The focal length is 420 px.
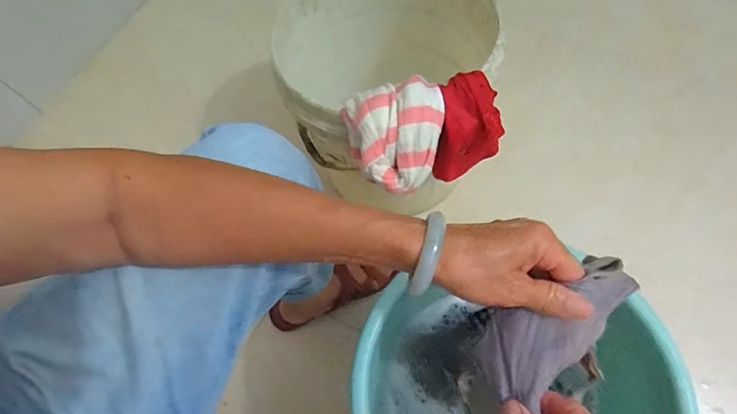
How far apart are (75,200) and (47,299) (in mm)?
138

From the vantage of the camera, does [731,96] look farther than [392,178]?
Yes

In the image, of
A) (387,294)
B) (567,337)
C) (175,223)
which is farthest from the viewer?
(387,294)

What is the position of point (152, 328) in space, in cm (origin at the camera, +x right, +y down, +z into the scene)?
(-17.4, 9.8, 33.6)

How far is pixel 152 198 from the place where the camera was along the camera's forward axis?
27.0cm

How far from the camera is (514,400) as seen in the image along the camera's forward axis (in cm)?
33.0

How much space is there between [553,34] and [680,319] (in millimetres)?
698

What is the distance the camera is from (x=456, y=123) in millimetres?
503

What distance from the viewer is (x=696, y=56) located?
0.900 meters

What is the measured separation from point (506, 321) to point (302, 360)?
521mm

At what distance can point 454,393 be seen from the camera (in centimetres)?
55.6

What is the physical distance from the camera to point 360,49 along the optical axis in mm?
722

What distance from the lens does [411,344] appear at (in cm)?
58.0

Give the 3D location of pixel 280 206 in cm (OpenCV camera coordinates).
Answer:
(-5.8, 0.0, 27.6)

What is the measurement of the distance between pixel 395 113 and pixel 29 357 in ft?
1.281

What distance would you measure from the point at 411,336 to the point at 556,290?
32.7 centimetres

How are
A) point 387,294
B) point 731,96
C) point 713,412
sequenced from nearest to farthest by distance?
point 387,294 → point 713,412 → point 731,96

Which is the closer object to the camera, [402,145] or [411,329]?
[402,145]

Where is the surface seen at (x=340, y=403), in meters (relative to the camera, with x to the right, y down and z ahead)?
(-0.048, 0.334, 0.710)

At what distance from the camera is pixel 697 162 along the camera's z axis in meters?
0.803

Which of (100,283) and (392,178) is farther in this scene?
(392,178)

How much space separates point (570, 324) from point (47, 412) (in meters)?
0.400

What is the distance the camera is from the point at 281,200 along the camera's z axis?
276mm
